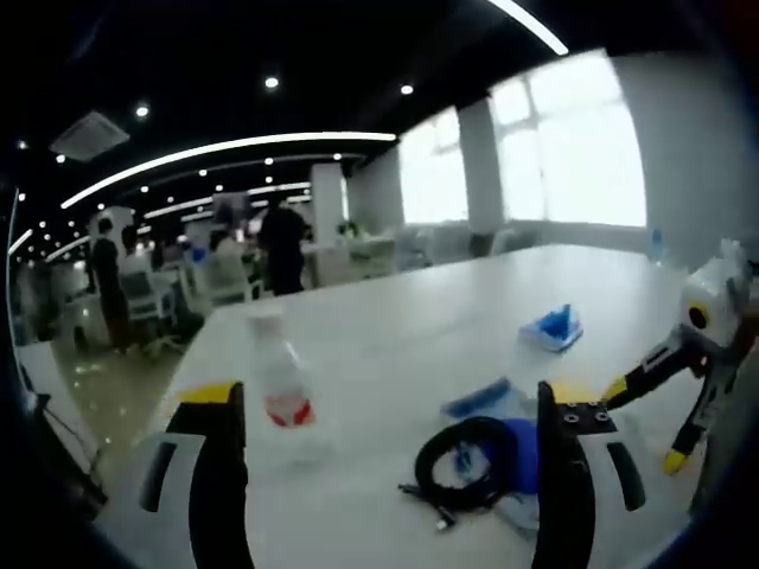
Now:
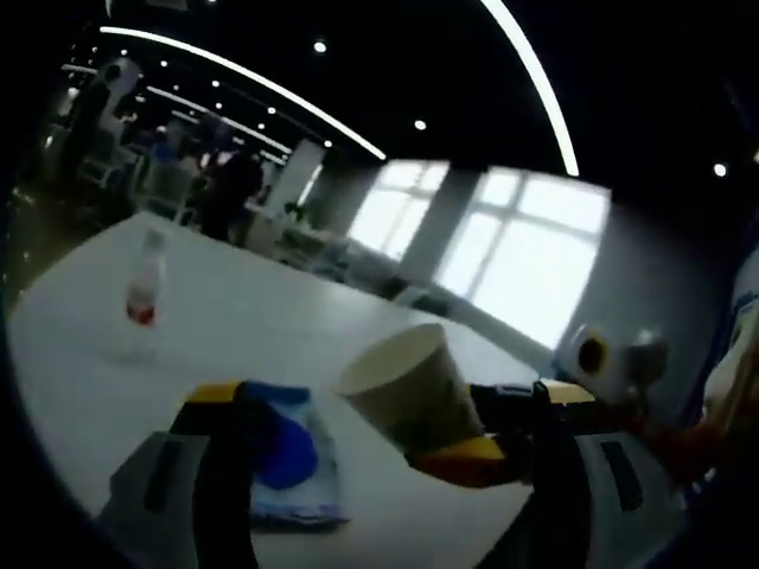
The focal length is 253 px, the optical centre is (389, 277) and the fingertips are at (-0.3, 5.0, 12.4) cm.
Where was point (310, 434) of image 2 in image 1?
[533, 420]
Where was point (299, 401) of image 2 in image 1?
[501, 395]
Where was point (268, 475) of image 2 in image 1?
[526, 488]
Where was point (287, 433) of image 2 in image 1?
[519, 432]
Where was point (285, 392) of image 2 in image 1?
[486, 396]
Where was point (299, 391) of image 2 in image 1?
[498, 386]
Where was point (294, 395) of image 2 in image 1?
[495, 392]
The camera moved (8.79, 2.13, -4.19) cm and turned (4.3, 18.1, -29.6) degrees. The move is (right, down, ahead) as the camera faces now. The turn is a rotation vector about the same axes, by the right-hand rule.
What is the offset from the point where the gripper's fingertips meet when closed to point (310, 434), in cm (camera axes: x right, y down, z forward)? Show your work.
In image 1: (533, 420)
Lens distortion: too large to triangulate
Depth by eye ≈ 27.2 cm
Right of the camera ≈ -10.4 cm
Down from the camera ≈ 20.6 cm
From the fingertips = (right, down, depth) - fingertips = (-10.4, 20.6, 27.2) - (-0.3, 5.0, 12.4) = (-10.1, 15.6, 14.8) cm
Between the fingers? no
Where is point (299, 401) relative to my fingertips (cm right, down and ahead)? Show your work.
In image 1: (501, 395)
Lens distortion: too large to triangulate
Depth by eye ≈ 31.7 cm
Right of the camera ≈ -13.0 cm
Down from the camera ≈ 17.9 cm
From the fingertips = (right, down, depth) - fingertips = (-13.0, 17.9, 31.7) - (-0.3, 5.0, 12.4) = (-12.7, 12.9, 19.3) cm
Between the fingers? no
